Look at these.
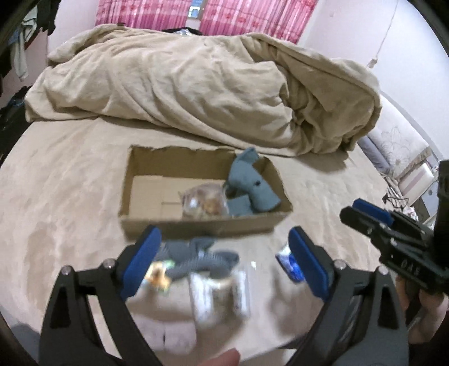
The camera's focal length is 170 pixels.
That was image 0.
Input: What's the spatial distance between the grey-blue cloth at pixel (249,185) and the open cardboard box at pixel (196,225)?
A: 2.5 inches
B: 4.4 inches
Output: B: 4.4 inches
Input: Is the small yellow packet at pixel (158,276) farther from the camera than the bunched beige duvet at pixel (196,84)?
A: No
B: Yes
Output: A: No
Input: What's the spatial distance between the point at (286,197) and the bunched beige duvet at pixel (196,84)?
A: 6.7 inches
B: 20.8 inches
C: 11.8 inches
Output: C: 11.8 inches
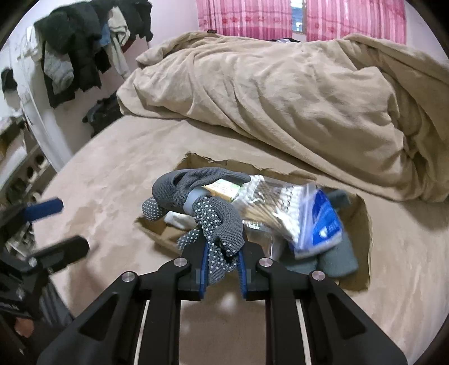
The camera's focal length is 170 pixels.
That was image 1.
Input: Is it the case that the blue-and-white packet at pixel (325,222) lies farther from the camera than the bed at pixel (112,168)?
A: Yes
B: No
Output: B: No
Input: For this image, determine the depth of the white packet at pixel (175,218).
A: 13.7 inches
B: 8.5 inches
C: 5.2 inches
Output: B: 8.5 inches
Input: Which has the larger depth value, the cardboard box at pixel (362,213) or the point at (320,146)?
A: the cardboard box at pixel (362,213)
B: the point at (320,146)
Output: B: the point at (320,146)
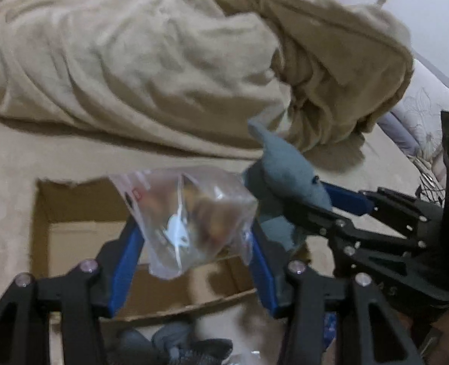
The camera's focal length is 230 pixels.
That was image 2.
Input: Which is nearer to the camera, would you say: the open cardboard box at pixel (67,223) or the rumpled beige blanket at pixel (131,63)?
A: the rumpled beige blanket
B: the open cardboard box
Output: B: the open cardboard box
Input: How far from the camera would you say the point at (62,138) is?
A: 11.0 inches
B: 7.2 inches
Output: A: 11.0 inches
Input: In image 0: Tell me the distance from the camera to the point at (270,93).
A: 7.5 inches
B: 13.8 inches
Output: B: 13.8 inches
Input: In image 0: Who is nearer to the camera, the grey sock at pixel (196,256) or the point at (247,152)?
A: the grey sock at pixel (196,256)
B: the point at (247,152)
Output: A: the grey sock at pixel (196,256)
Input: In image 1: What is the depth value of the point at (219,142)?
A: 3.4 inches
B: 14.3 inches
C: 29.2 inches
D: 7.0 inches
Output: B: 14.3 inches
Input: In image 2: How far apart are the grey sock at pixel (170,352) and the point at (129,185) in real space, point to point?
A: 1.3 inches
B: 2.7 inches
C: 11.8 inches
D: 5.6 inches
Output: D: 5.6 inches
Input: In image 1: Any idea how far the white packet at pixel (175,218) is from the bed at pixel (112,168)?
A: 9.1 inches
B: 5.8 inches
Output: A: 9.1 inches
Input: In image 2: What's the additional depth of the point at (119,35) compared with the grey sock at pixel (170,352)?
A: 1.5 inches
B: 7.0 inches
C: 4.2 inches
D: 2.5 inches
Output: C: 4.2 inches
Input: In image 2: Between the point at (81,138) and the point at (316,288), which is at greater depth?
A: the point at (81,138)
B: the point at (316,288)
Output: A: the point at (81,138)
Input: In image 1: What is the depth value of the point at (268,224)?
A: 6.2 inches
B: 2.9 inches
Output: A: 6.2 inches
